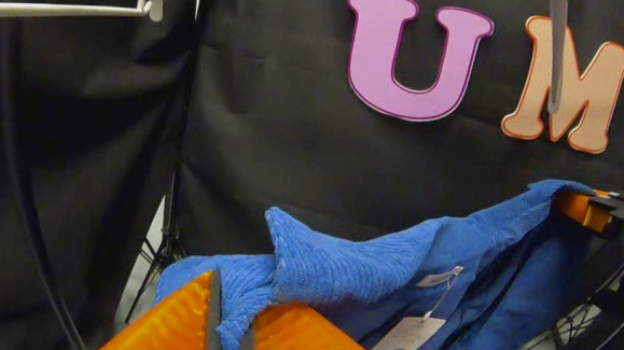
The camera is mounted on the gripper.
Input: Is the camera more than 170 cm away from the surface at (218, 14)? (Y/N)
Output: N
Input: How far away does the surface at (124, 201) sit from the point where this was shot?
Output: 68.9 cm
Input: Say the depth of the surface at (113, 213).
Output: 66.5 cm
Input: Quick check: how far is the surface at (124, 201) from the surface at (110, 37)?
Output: 41.6 cm
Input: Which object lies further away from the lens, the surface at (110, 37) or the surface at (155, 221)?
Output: the surface at (155, 221)
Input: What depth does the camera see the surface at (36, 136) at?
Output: 40.4 cm
